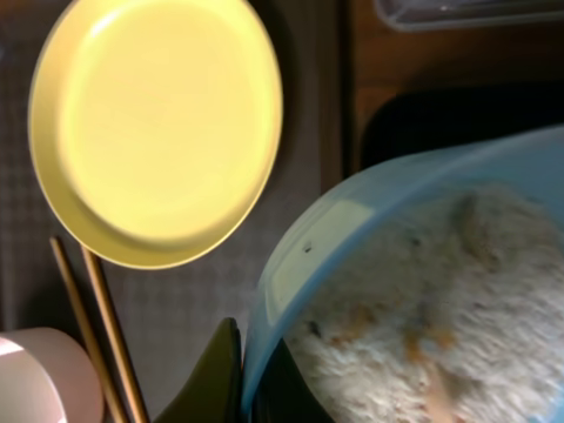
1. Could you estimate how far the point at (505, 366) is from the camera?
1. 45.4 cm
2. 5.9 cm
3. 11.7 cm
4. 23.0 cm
3
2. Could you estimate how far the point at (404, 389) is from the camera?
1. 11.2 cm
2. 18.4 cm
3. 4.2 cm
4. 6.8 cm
1
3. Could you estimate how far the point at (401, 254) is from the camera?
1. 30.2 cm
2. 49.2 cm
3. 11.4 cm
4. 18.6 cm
3
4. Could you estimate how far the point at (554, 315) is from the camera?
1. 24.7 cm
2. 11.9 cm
2
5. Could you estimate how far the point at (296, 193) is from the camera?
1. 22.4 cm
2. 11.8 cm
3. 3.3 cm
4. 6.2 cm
1
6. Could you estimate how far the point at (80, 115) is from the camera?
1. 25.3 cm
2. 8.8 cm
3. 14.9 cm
1
